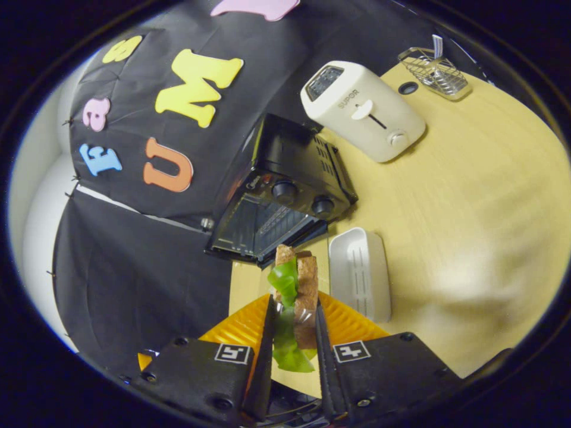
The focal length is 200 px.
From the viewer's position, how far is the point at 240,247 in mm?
504

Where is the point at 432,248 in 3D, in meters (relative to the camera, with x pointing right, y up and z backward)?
(0.173, -0.044, -0.173)

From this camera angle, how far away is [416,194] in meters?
0.219

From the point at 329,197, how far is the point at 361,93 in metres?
0.176

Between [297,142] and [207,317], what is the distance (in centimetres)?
130.0

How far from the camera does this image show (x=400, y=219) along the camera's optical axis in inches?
9.09

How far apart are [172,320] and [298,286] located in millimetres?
1356

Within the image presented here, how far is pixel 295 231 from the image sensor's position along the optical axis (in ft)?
1.285

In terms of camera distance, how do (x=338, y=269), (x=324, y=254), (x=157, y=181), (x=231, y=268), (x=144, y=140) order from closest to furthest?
(x=338, y=269) → (x=324, y=254) → (x=144, y=140) → (x=157, y=181) → (x=231, y=268)

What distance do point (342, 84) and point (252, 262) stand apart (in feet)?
1.613

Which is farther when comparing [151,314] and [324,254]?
[151,314]

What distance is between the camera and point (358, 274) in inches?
9.78

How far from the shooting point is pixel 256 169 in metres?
0.235

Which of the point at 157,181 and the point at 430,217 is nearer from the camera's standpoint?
the point at 430,217

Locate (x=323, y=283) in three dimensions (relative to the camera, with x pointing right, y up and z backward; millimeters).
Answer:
(66, -136, -305)

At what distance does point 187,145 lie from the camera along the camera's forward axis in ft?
2.356

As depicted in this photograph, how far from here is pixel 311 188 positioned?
26.5 centimetres

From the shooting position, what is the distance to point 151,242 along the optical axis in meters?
1.126

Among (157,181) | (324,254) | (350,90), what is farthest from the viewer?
(157,181)

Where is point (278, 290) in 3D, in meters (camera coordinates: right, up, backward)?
(-0.005, -0.058, -0.119)

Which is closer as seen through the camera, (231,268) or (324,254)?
(324,254)

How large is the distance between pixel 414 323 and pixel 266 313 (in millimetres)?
178

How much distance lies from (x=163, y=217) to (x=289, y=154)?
1.087 m
